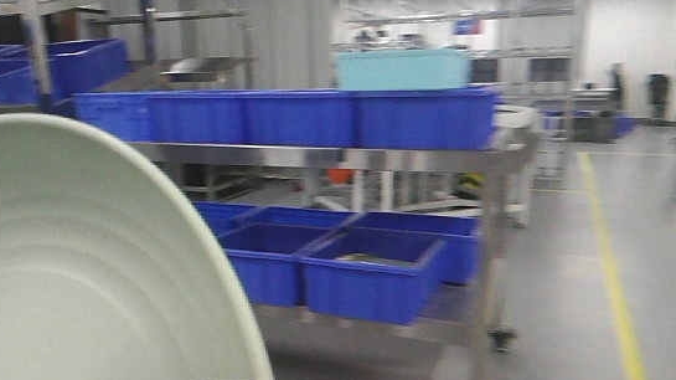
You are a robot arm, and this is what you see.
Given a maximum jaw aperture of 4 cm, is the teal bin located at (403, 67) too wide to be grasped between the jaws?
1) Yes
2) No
1

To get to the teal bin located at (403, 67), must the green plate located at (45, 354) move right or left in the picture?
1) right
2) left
1

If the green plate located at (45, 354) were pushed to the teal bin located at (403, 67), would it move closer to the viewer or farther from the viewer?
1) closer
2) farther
2

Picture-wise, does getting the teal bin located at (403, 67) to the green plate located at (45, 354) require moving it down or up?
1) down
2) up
1

